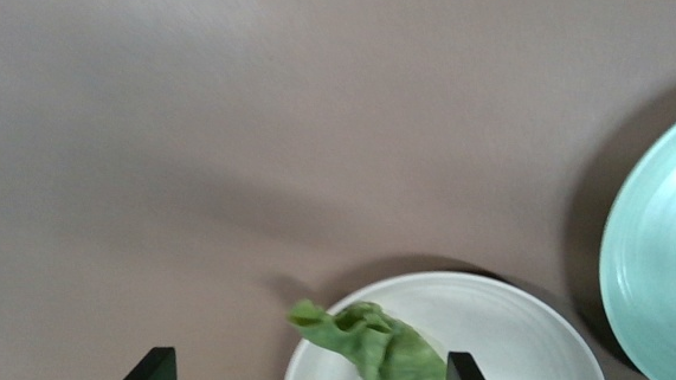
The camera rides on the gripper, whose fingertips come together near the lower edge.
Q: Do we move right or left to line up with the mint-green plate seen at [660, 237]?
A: Right
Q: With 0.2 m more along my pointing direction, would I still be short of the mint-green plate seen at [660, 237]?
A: No
